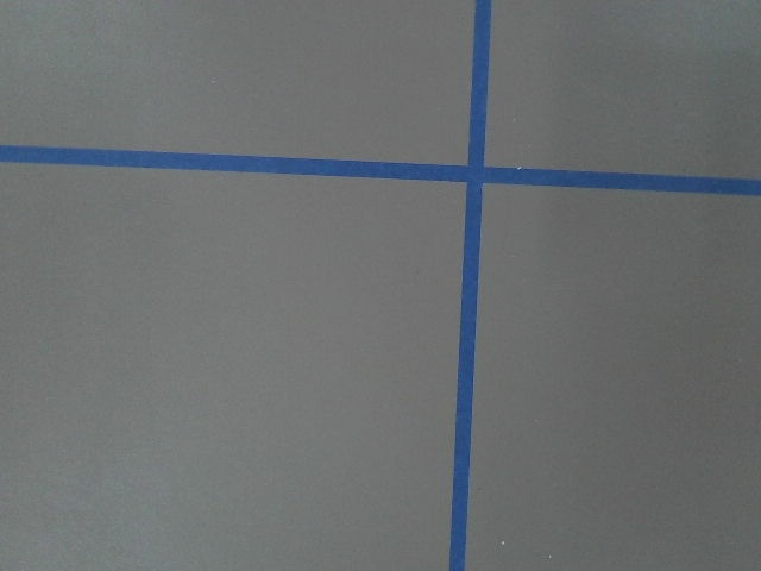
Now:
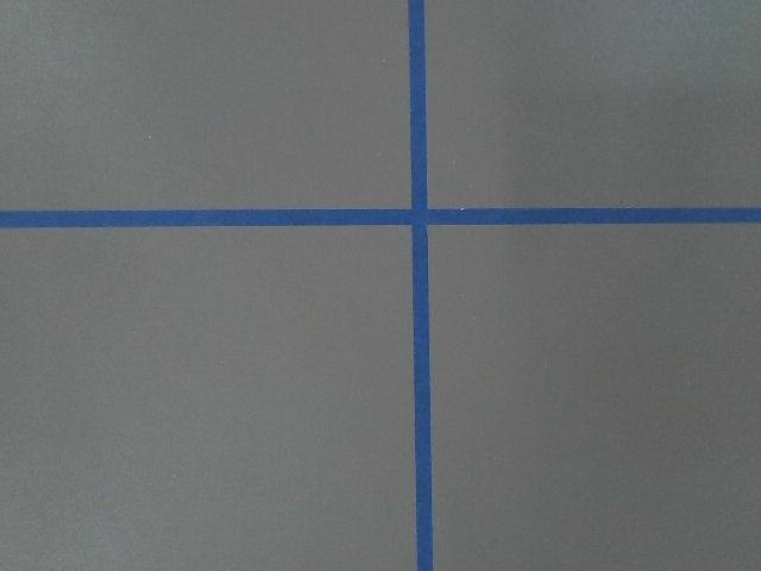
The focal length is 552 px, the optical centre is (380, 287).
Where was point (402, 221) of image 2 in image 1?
[457, 178]
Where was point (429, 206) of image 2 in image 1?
[486, 163]
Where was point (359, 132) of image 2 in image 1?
[420, 85]
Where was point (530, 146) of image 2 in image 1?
[593, 108]
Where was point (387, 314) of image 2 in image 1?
[436, 270]
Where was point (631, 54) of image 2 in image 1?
[705, 17]
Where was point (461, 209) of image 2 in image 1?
[518, 169]
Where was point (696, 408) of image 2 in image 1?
[744, 385]
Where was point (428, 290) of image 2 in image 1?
[479, 249]
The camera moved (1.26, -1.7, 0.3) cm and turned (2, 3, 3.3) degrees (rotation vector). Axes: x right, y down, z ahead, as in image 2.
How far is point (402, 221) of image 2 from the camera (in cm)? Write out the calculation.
Same point in image 1: (457, 178)
Lens distortion: small
Without the rotation = (457, 178) rotated by (-2, -3, -3.3) degrees = (422, 195)
Shift in y = 195 - 221 = -26 px
Pixels from centre = 195 - 287 = -92 px
Depth = (focal length * move down - pixels from centre * move ahead) / shift = (552 * (-1.7) - (-92) * 0.3) / (-26) = (-938.4 - (-27.6)) / (-26) = -910.8 / (-26) = 35.0 cm
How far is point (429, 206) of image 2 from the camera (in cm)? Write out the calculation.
Same point in image 1: (486, 163)
Lens distortion: small
Without the rotation = (486, 163) rotated by (-2, -3, -3.3) degrees = (449, 179)
Shift in y = 179 - 206 = -27 px
Pixels from centre = 179 - 287 = -108 px
Depth = (focal length * move down - pixels from centre * move ahead) / shift = (552 * (-1.7) - (-108) * 0.3) / (-27) = (-938.4 - (-32.4)) / (-27) = -906 / (-27) = 33.6 cm
